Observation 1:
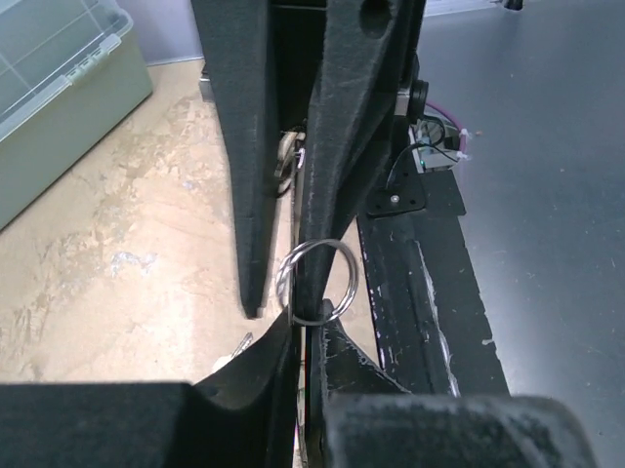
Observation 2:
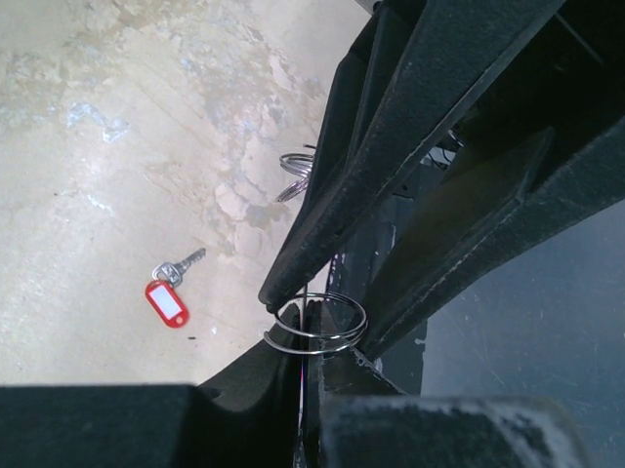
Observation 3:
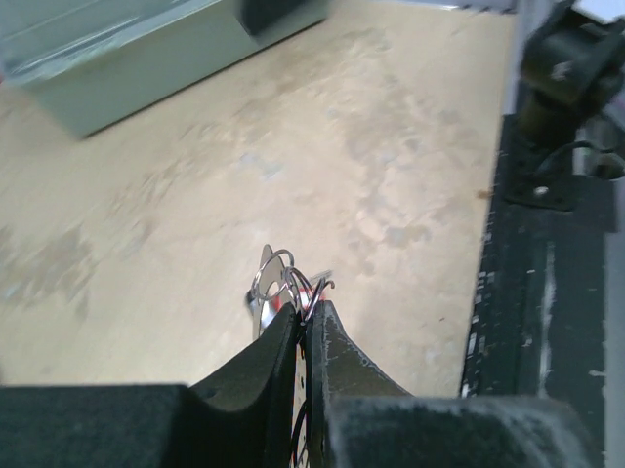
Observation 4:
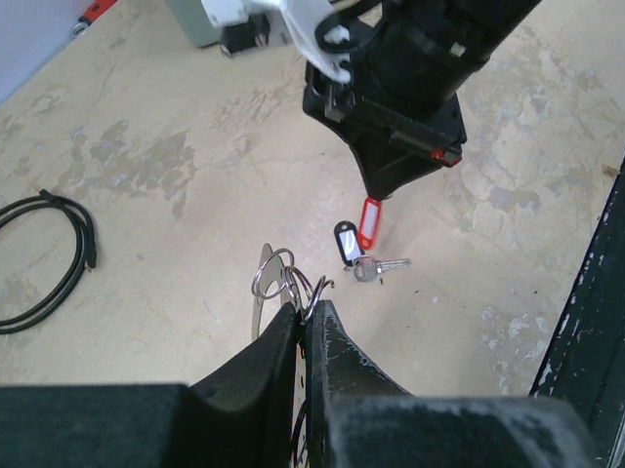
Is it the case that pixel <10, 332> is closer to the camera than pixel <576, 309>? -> Nope.
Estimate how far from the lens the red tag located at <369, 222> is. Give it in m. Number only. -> 0.351
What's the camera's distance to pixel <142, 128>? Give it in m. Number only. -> 0.511
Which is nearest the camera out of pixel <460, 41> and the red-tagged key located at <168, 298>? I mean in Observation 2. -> pixel <460, 41>
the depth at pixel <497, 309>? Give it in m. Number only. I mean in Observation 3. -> 0.378
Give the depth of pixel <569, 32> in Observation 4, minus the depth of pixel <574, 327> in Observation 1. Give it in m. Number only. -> 0.078
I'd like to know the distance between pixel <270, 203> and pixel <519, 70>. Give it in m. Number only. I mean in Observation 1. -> 0.588
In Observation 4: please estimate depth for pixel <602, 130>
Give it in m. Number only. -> 0.410
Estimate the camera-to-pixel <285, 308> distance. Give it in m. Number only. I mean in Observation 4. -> 0.145
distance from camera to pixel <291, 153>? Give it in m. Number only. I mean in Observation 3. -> 0.504
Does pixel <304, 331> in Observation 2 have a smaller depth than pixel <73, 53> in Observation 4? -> Yep.
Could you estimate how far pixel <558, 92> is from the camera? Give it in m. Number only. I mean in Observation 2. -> 0.085
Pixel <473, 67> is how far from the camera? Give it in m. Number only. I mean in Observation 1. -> 0.584
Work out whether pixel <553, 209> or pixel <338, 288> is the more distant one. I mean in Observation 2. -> pixel <338, 288>
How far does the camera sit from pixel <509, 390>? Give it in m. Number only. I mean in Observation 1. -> 0.374
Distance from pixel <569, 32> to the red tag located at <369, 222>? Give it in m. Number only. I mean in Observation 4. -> 0.361
